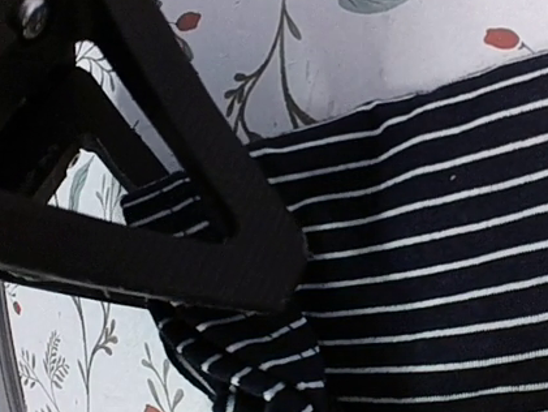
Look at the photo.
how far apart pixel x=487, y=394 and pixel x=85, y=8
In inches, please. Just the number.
4.2

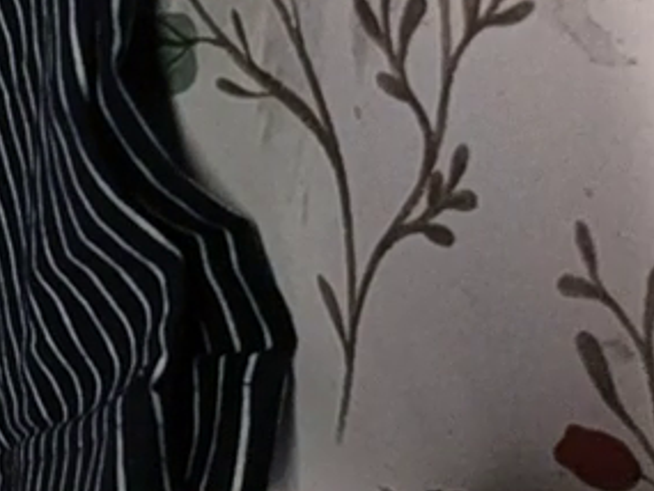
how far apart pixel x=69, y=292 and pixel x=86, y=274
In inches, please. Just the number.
0.3

